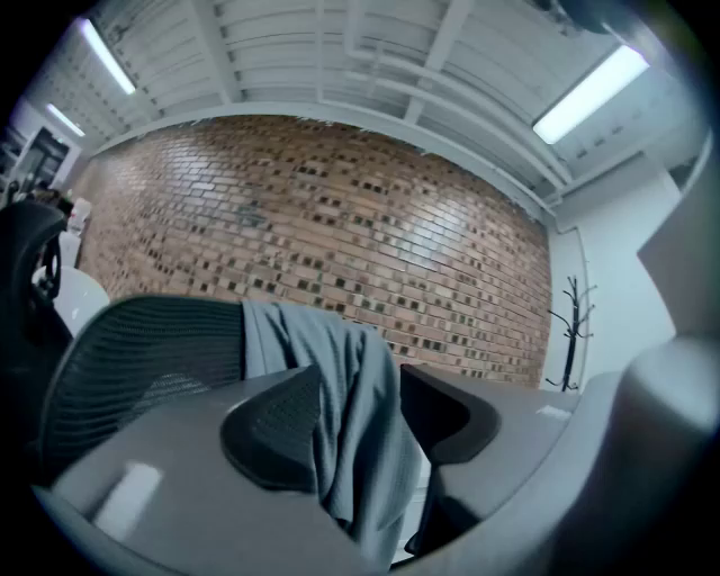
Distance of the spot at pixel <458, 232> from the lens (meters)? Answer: 0.981 meters
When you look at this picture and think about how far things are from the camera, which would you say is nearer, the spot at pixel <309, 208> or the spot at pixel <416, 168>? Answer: the spot at pixel <309, 208>
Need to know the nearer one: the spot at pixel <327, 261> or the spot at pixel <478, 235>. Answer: the spot at pixel <327, 261>
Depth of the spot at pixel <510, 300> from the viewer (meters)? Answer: 0.968 meters
